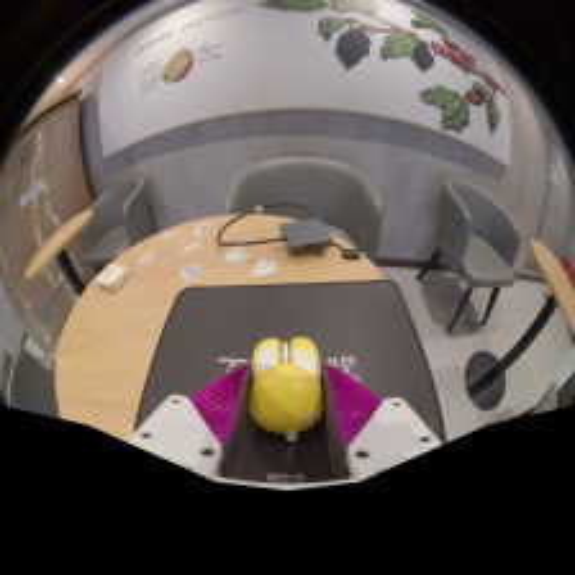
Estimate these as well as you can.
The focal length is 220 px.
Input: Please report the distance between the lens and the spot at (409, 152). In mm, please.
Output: 985
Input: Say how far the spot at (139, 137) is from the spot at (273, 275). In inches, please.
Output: 60.2
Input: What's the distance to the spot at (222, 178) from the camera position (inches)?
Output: 48.7
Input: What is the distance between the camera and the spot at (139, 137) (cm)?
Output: 97.3
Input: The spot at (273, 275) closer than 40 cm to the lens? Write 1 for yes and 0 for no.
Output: 1
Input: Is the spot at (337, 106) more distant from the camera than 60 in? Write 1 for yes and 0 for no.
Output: 0
